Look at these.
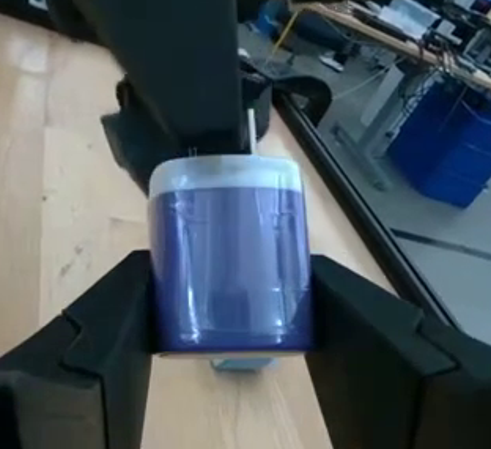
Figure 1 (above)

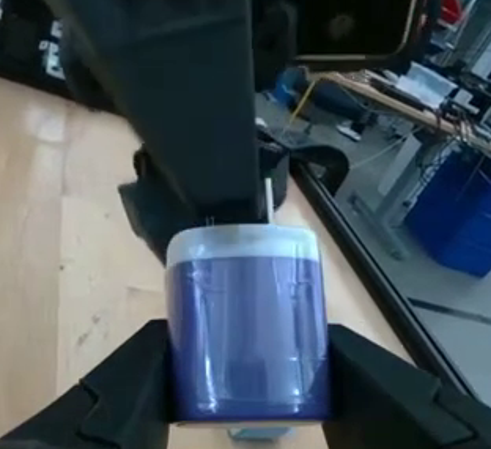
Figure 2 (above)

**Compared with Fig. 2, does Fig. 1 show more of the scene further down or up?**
down

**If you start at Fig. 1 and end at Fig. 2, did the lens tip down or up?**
up

